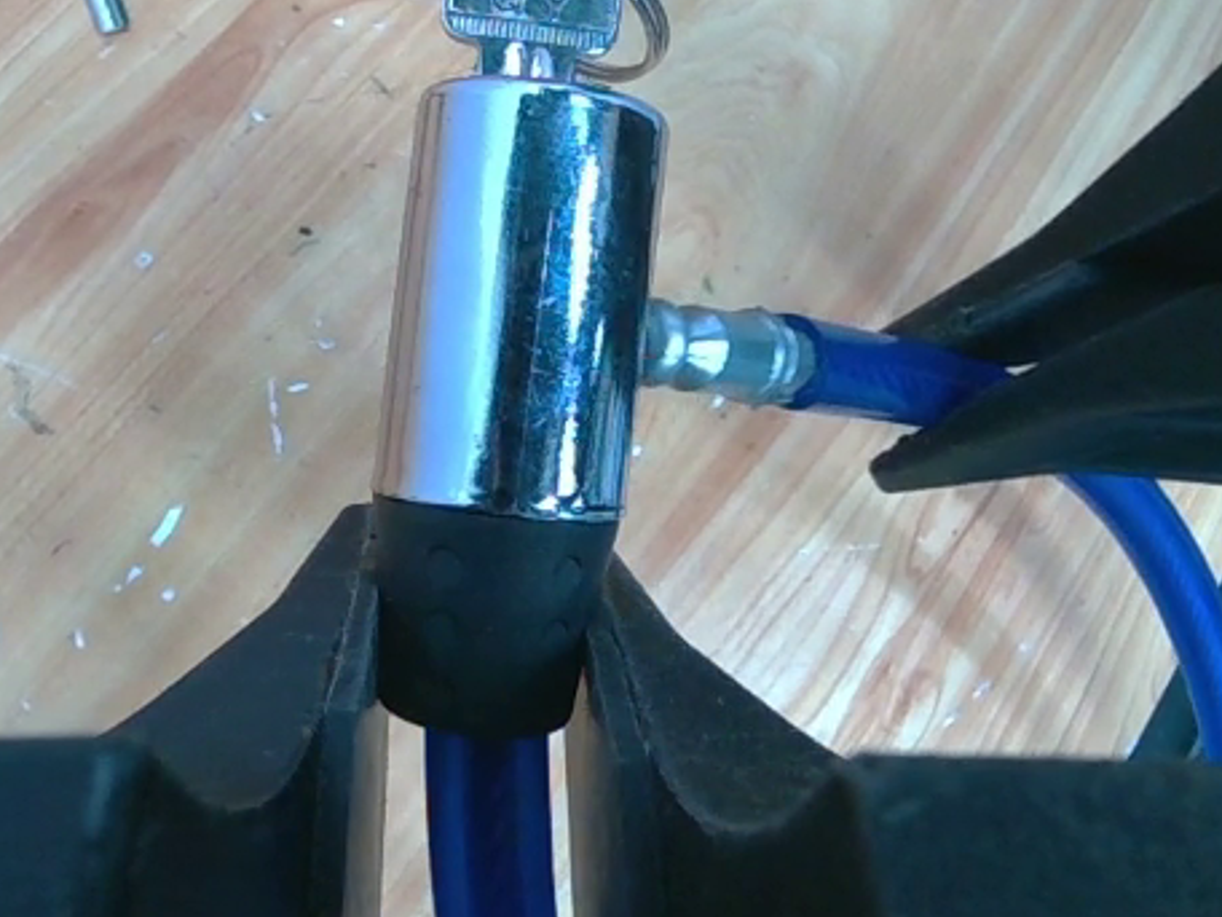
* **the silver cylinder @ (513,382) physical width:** 2.3cm
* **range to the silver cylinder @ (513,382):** 10.4cm
